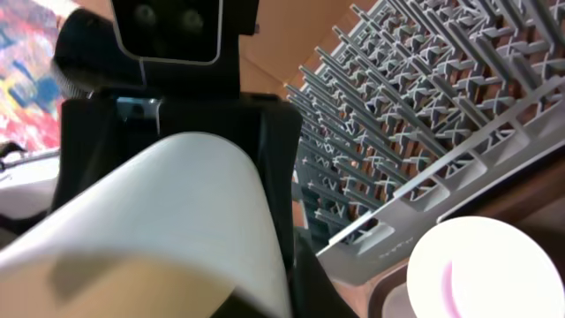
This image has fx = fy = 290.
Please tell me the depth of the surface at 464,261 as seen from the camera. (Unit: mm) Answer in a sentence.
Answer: The range from the camera to the surface at 464,261 is 291 mm.
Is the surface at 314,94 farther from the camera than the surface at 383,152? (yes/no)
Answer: Yes
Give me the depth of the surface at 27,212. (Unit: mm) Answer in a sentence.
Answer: As far as I can tell, the surface at 27,212 is 302 mm from the camera.
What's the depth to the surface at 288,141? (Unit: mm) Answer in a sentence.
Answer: The camera's distance to the surface at 288,141 comes out to 131 mm.
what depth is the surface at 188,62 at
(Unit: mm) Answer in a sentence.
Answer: The camera's distance to the surface at 188,62 comes out to 132 mm.
